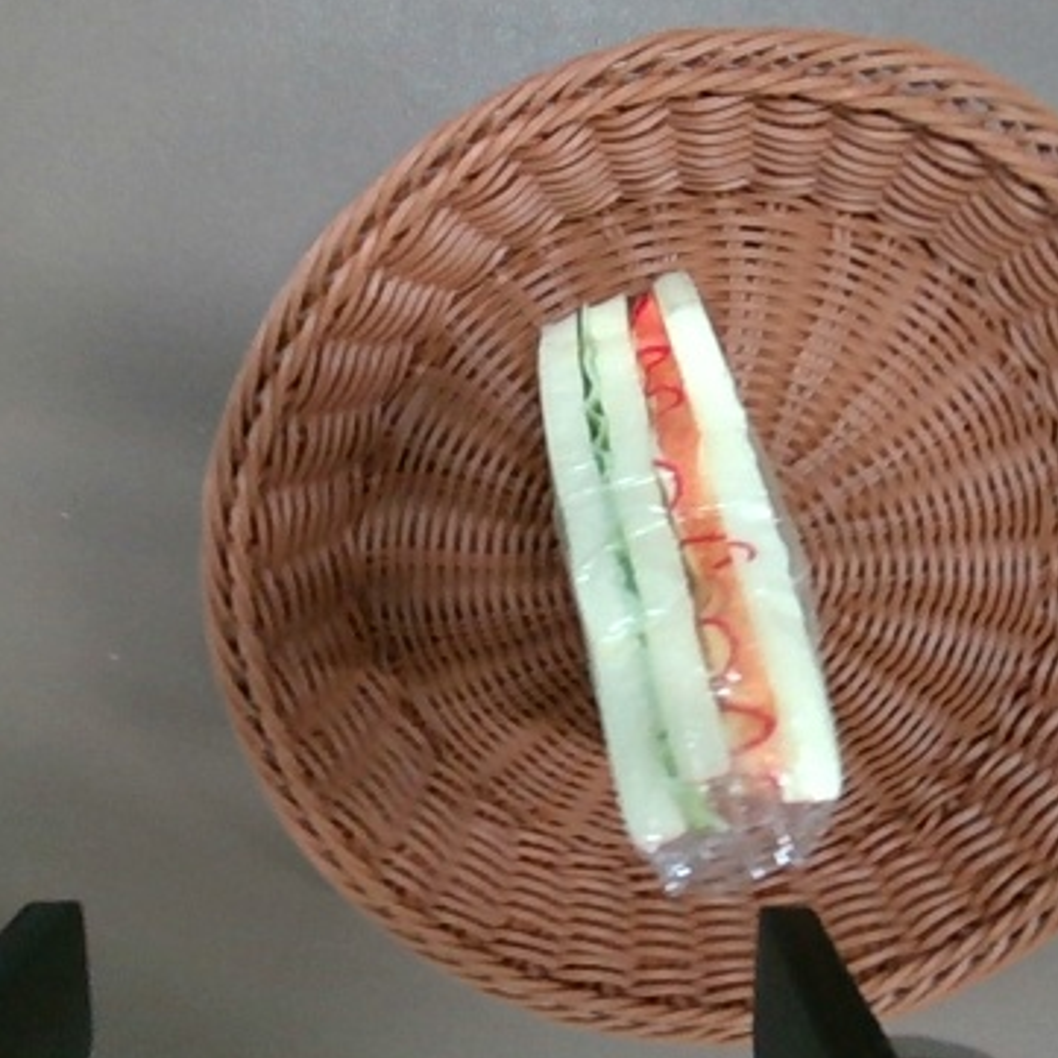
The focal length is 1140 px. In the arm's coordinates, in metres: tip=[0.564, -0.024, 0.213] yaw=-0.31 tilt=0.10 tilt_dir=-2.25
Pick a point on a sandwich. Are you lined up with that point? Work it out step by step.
Sandwich: pixel (690, 584)
Spot straight below the gripper: (493, 564)
Error right in the picture ≈ 0.050 m
Error up in the picture ≈ 0.018 m
Picture right, in the arm's axes = (cos(yaw), sin(yaw)) = (cos(-0.31), sin(-0.31)) = (0.952, -0.305)
Picture up, in the arm's axes = (-sin(yaw), cos(yaw)) = (0.305, 0.952)
Move = error right · picture right + error up · picture up = 0.050 · (0.952, -0.305) + 0.018 · (0.305, 0.952) = (0.053, 0.002) m
Target = tip + move = (0.564, -0.024) + (0.053, 0.002) = (0.617, -0.022) m
Distance to move = √(0.053² + 0.002²) = 0.053 m
Lined up (within 0.02 m)? 0.053 ≥ 0.02, so no
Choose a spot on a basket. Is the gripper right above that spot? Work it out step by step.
Basket: pixel (1036, 426)
Spot straight below the gripper: (493, 564)
Error right in the picture ≈ 0.164 m
Error up in the picture ≈ 0.043 m
Picture right, in the arm's axes = (cos(yaw), sin(yaw)) = (cos(-0.31), sin(-0.31)) = (0.952, -0.305)
Picture up, in the arm's axes = (-sin(yaw), cos(yaw)) = (0.305, 0.952)
Move = error right · picture right + error up · picture up = 0.164 · (0.952, -0.305) + 0.043 · (0.305, 0.952) = (0.169, -0.009) m
Target = tip + move = (0.564, -0.024) + (0.169, -0.009) = (0.733, -0.033) m
Distance to move = √(0.169² + (-0.009)²) = 0.169 m
Lined up (within 0.02 m)? 0.169 ≥ 0.02, so no
